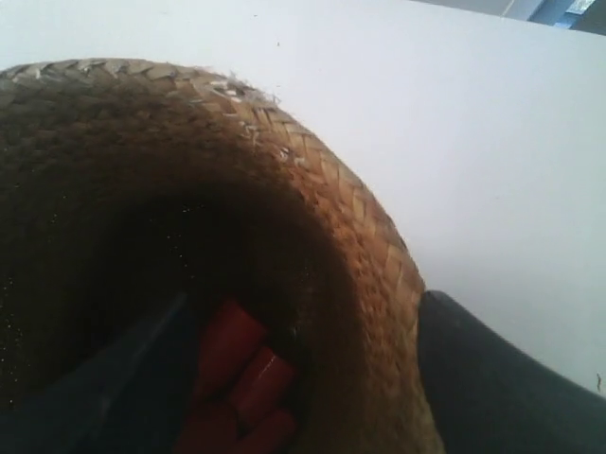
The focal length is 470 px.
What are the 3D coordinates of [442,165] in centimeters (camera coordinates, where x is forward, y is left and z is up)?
(44.9, -13.5, 3.9)

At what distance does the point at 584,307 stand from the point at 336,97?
11.66 inches

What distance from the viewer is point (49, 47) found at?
467 millimetres

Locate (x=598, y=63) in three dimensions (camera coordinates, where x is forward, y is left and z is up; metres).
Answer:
(0.487, -0.307, 0.148)

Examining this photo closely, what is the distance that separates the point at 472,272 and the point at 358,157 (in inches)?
5.85

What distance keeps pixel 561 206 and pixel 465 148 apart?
0.338 ft

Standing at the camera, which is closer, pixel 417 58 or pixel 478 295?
pixel 478 295

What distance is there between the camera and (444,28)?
49.1 cm

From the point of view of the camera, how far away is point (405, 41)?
485 millimetres

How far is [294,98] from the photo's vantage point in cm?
46.1

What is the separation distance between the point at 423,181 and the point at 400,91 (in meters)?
0.10

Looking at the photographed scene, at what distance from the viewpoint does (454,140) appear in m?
0.46

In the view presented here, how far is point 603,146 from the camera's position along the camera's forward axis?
46.1cm

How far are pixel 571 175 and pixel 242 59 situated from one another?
13.34 inches

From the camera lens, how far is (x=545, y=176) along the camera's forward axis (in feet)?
1.48

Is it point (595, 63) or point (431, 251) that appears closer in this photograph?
point (431, 251)

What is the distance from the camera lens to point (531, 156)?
0.46 metres

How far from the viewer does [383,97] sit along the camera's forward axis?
0.47 meters

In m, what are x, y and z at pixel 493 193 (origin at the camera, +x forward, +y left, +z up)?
(0.443, -0.181, 0.013)

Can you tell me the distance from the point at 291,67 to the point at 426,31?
148 millimetres
